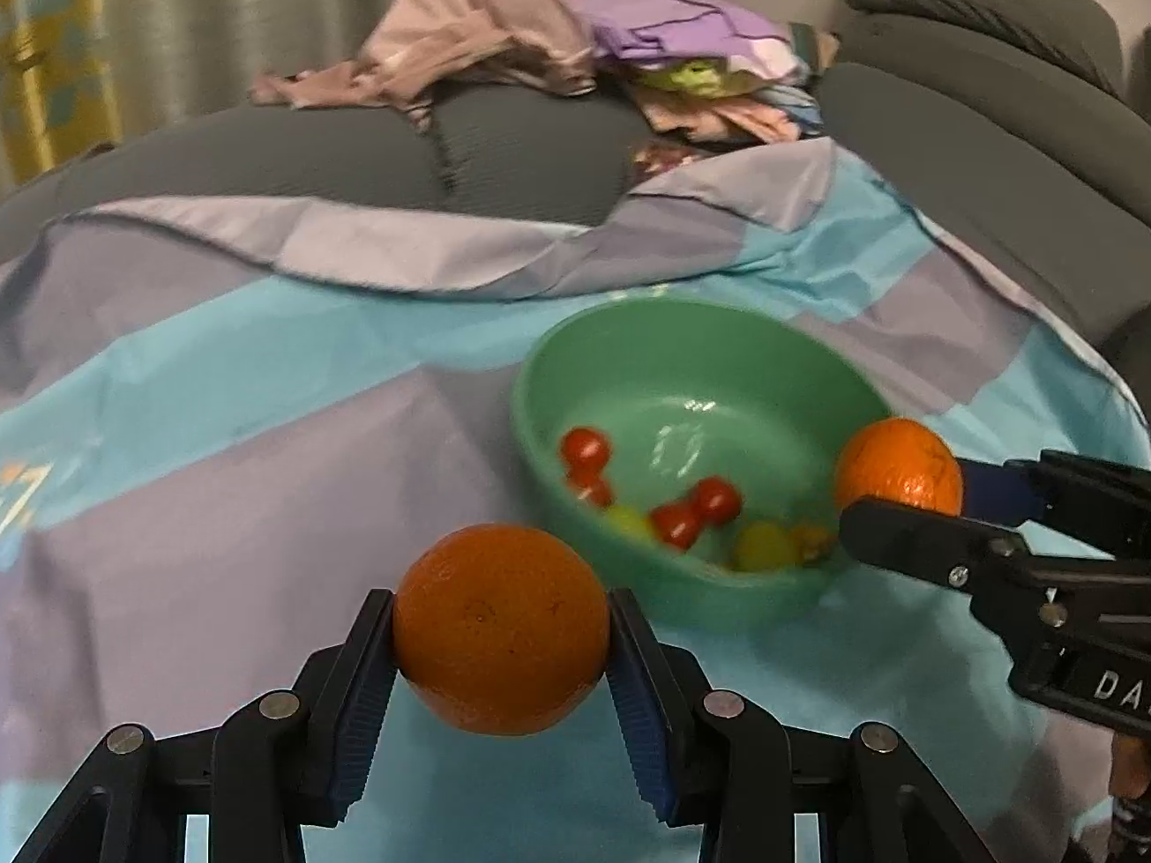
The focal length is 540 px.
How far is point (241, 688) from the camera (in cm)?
21.9
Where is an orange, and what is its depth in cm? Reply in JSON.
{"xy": [500, 630], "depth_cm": 9.4}
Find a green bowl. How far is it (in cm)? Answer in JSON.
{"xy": [691, 388], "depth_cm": 33.7}
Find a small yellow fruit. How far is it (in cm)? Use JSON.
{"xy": [765, 547], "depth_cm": 23.4}
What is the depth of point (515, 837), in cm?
16.9
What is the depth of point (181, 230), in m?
0.396
